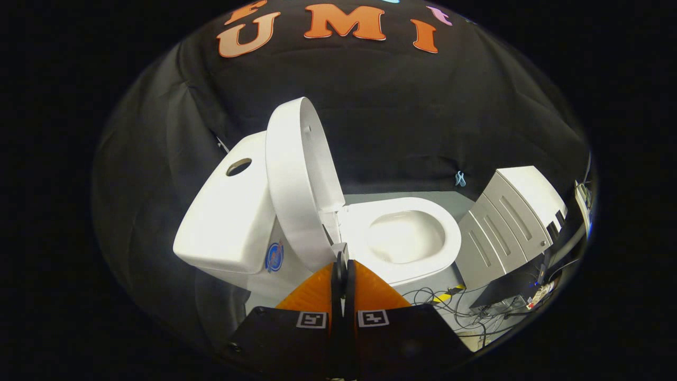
- point <342, 158> range from camera (centimetres): 100.9
- closer one (point <310, 296>, point <414, 80>): point <310, 296>
- camera-to-point <234, 237> distance (centimetres): 15.9
